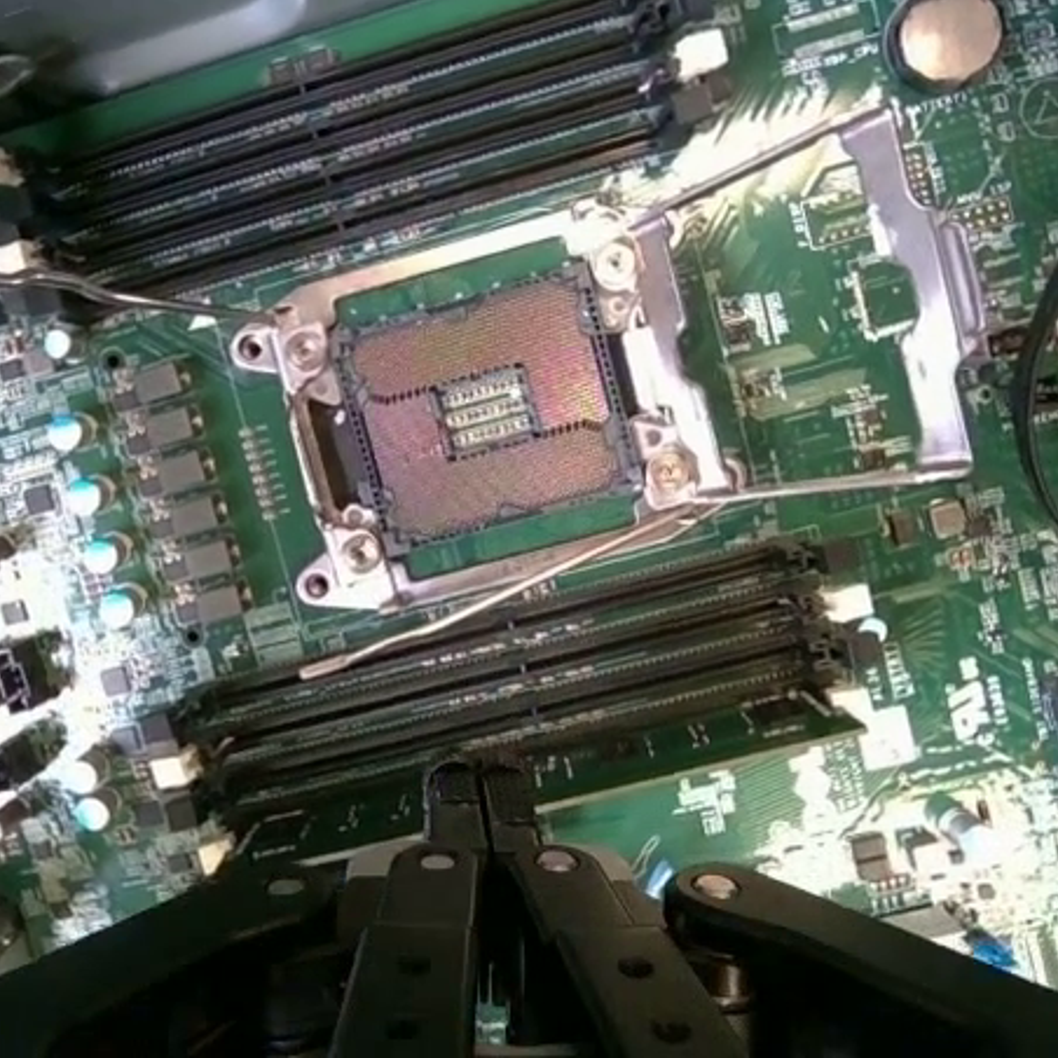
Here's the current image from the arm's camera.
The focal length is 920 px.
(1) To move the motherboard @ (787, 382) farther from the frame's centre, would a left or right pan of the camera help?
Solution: left
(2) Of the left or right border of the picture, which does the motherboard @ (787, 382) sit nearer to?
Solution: right
